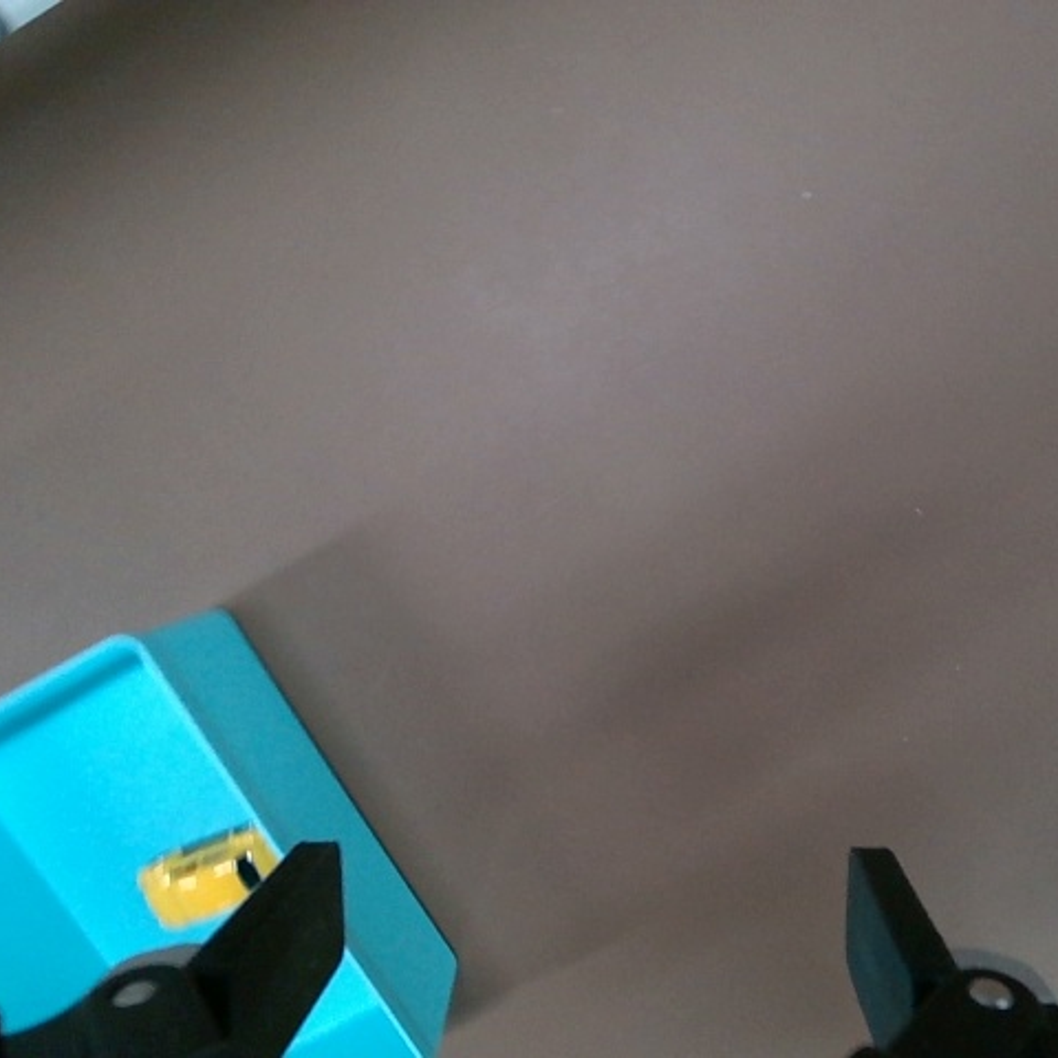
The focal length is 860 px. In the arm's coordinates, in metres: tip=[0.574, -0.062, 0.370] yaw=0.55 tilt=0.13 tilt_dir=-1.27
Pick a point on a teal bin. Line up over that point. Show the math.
Teal bin: at (371, 904)
Spot straight below the gripper: (653, 519)
Gap right in the picture: about -0.164 m
Gap up in the picture: about -0.209 m
Picture right, in the arm's axes = (cos(yaw), sin(yaw)) = (cos(0.55), sin(0.55)) = (0.853, 0.523)
Picture up, in the arm's axes = (-sin(yaw), cos(yaw)) = (-0.523, 0.853)
Move = gap right * picture right + gap up * picture up = -0.164 * (0.853, 0.523) + (-0.209) * (-0.523, 0.853) = (-0.031, -0.264) m
Goal = tip + move = (0.574, -0.062) + (-0.031, -0.264) = (0.543, -0.326) m
Length of the move = sqrt((-0.031)^2 + (-0.264)^2) = 0.266 m
Lined up already (within 0.02 m)? 0.266 >= 0.02, so no
